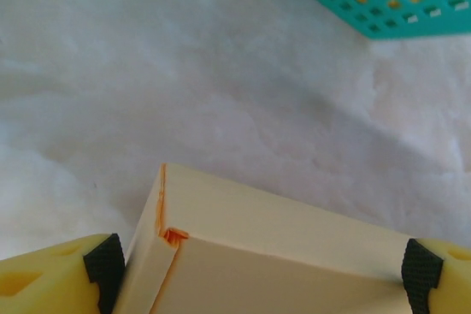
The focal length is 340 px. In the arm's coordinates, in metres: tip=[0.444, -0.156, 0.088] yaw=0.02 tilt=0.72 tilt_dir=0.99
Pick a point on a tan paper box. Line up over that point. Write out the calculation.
Tan paper box: at (229, 257)
Where the gripper would land: (263, 254)
Gap right in the image: about -0.015 m
Gap up in the image: about 0.003 m
Image right, in the arm's axes = (cos(yaw), sin(yaw)) = (cos(0.02), sin(0.02)) = (1.000, 0.020)
Image up, in the arm's axes = (-sin(yaw), cos(yaw)) = (-0.020, 1.000)
Move = gap right * image right + gap up * image up = -0.015 * (1.000, 0.020) + 0.003 * (-0.020, 1.000) = (-0.015, 0.003) m
Goal = tip + move = (0.444, -0.156) + (-0.015, 0.003) = (0.429, -0.153) m
Length of the move = sqrt((-0.015)^2 + 0.003^2) = 0.015 m
Already lined up (within 0.02 m)? 0.015 < 0.02, so yes
